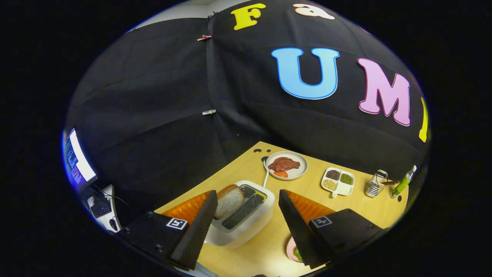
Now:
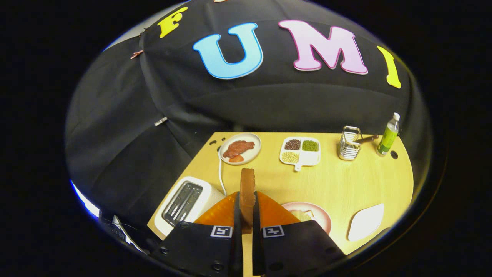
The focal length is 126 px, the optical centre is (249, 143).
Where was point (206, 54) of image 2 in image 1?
[283, 65]
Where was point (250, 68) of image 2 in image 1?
[321, 94]
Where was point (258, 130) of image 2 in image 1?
[303, 153]
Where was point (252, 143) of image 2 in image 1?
[298, 163]
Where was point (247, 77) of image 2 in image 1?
[315, 102]
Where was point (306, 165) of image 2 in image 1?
[340, 194]
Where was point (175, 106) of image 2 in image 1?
[228, 102]
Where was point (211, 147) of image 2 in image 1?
[255, 154]
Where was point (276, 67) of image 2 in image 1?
[344, 102]
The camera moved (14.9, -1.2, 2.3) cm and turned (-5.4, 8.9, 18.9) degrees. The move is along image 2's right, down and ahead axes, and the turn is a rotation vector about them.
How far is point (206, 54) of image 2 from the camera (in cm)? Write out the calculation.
Same point in image 1: (283, 65)
Lens distortion: too large to triangulate
Depth by eye ≈ 44.0 cm
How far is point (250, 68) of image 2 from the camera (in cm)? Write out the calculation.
Same point in image 1: (321, 94)
Lens distortion: too large to triangulate
Depth by eye ≈ 46.5 cm
